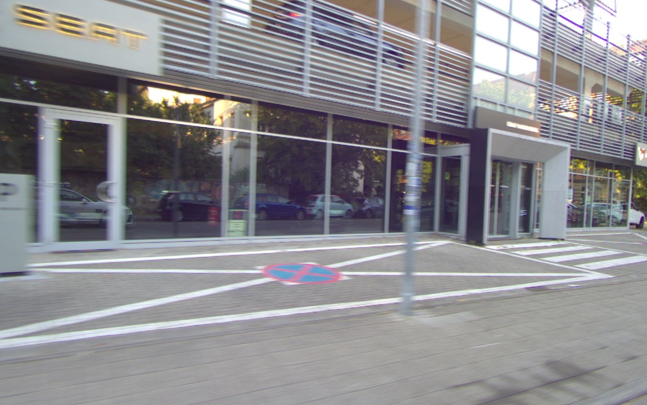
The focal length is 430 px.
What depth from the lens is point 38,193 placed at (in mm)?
7463

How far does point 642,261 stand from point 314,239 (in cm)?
818

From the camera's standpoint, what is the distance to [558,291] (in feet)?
22.5

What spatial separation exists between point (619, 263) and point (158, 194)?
2308 centimetres

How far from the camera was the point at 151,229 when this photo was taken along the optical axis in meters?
8.65

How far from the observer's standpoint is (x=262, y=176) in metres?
24.8

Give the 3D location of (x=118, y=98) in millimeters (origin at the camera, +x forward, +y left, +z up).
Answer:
(8105, 3841, 1859)

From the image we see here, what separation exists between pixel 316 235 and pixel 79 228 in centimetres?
521

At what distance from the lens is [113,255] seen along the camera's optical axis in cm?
745

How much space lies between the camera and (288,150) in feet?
94.7

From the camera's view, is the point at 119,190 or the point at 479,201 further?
the point at 479,201

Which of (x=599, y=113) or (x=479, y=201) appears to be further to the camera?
(x=599, y=113)

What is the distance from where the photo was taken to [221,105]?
928 cm

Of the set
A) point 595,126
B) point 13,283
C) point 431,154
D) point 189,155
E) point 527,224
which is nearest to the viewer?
point 13,283

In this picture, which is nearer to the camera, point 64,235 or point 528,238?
point 64,235

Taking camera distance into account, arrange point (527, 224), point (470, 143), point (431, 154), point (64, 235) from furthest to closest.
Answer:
1. point (527, 224)
2. point (431, 154)
3. point (470, 143)
4. point (64, 235)

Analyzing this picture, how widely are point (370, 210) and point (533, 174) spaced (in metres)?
7.49

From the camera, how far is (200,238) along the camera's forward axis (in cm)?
914

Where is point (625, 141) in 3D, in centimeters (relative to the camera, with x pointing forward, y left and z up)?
(1975, -1420, 273)

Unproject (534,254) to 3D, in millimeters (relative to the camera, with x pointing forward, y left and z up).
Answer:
(10453, -5256, -1231)

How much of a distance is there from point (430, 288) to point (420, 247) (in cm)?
379

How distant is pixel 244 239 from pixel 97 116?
3.75 m

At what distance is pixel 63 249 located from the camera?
302 inches
